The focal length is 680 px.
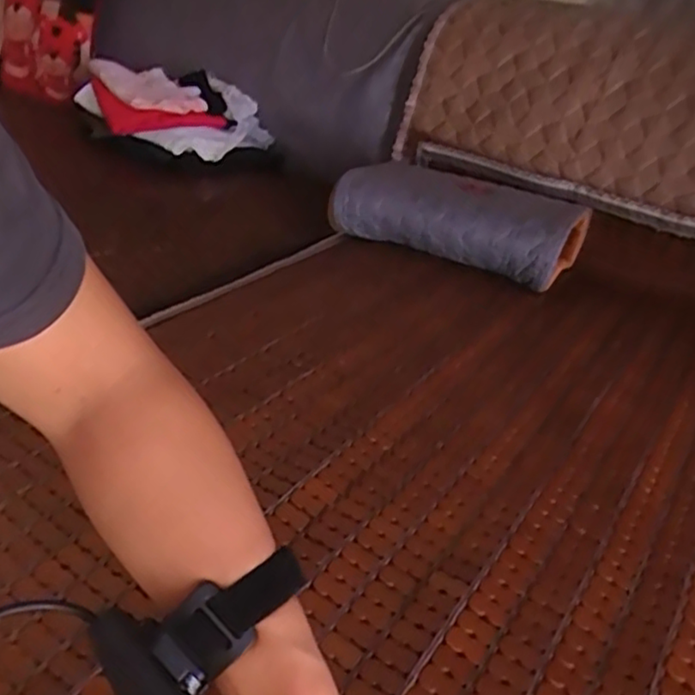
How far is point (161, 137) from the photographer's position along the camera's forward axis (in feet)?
3.88

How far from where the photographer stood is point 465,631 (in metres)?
0.47

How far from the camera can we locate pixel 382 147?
4.012 ft

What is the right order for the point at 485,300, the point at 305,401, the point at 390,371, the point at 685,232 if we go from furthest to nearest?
the point at 685,232
the point at 485,300
the point at 390,371
the point at 305,401

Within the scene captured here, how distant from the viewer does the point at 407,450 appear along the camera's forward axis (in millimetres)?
621

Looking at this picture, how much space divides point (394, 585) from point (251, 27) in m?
1.17

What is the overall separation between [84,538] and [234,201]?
2.437ft

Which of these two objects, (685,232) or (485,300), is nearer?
(485,300)

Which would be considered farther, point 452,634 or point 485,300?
point 485,300

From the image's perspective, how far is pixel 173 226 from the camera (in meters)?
1.08

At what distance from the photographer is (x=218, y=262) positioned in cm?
104.2

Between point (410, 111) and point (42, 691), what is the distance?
1029 mm

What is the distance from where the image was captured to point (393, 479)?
591 mm

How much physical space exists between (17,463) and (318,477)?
24.5cm

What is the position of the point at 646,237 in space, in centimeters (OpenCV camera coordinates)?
(47.9, -17.7, 108.6)

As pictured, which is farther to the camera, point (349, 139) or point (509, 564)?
point (349, 139)

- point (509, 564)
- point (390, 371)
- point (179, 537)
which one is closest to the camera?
point (179, 537)

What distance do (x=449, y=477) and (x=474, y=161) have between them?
0.66 meters

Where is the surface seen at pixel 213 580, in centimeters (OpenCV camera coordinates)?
(-6.2, 10.8, 31.4)

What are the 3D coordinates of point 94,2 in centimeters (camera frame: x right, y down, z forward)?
(-51.4, -70.2, 138.0)

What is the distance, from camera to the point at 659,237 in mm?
1069

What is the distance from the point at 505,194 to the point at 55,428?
3.095 ft

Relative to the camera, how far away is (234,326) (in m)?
0.83
